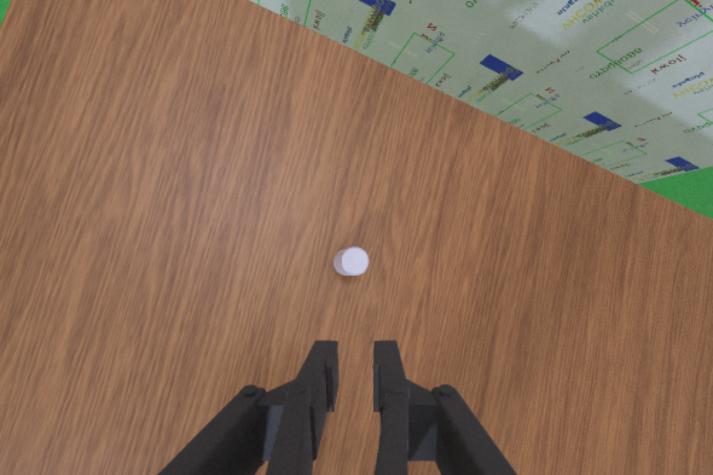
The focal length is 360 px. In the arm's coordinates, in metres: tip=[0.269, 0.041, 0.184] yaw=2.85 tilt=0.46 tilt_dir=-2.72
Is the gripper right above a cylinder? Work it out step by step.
Cylinder: pixel (351, 261)
Spot straight below the gripper: (306, 323)
Error right in the picture ~ 0.027 m
Error up in the picture ~ 0.046 m
Picture right, in the arm's axes = (cos(yaw), sin(yaw)) = (cos(2.85), sin(2.85)) = (-0.958, 0.287)
Picture up, in the arm's axes = (-sin(yaw), cos(yaw)) = (-0.287, -0.958)
Move = error right * picture right + error up * picture up = 0.027 * (-0.958, 0.287) + 0.046 * (-0.287, -0.958) = (-0.039, -0.036) m
New position = tip + move = (0.269, 0.041) + (-0.039, -0.036) = (0.230, 0.005) m
Length of the move = sqrt((-0.039)**2 + (-0.036)**2) = 0.053 m
Lined up (within 0.02 m)? 0.053 >= 0.02, so no
